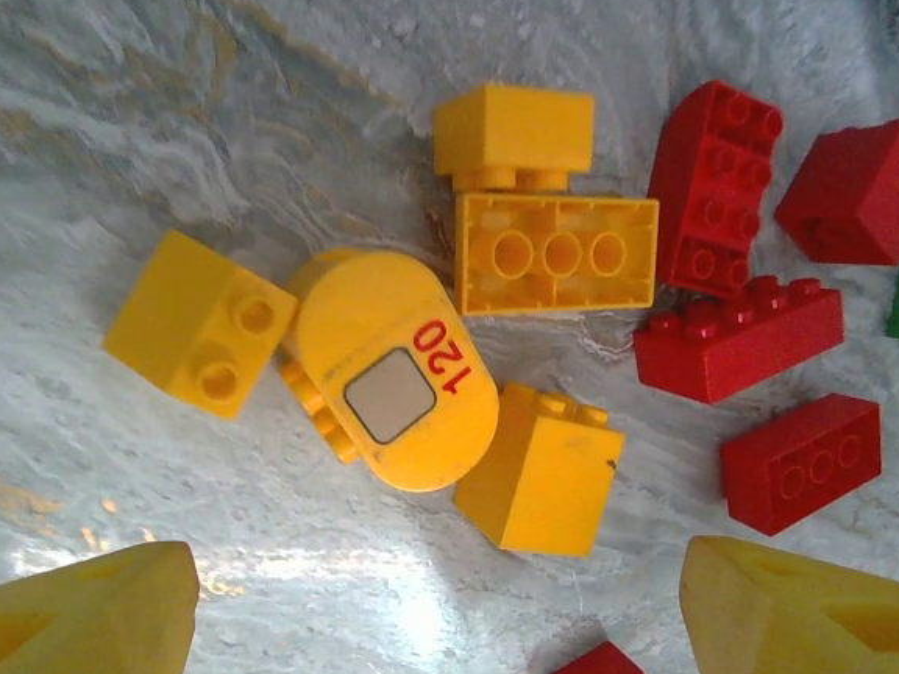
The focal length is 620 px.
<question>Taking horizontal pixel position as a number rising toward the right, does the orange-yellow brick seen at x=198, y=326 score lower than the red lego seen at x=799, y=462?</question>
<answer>yes</answer>
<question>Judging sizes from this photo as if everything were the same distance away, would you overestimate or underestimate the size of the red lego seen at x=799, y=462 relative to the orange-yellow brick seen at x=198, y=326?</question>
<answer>underestimate</answer>
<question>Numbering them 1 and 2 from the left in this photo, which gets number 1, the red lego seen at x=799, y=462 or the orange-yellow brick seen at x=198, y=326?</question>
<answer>the orange-yellow brick</answer>
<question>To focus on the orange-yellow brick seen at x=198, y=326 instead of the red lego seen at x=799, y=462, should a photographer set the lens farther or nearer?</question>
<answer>nearer</answer>
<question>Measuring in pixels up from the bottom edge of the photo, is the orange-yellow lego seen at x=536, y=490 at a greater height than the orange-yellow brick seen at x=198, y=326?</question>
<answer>no</answer>
